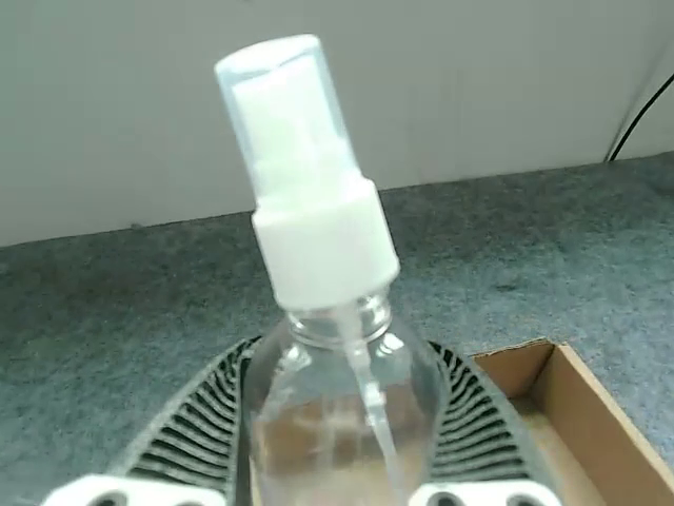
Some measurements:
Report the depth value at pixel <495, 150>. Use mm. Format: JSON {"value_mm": 409}
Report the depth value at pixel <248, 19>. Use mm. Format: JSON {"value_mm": 300}
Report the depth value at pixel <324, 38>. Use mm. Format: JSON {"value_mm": 318}
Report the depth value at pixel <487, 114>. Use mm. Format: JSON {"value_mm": 385}
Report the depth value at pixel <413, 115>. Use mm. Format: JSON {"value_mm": 370}
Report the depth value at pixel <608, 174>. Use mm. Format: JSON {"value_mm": 427}
